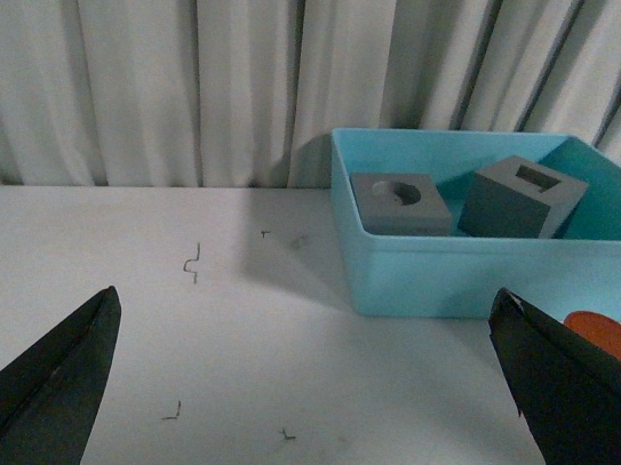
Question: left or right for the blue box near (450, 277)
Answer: Right

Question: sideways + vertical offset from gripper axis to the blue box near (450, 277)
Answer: Right by 16.7cm; down by 19.7cm

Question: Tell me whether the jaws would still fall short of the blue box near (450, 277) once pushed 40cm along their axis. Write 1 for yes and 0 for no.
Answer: 0

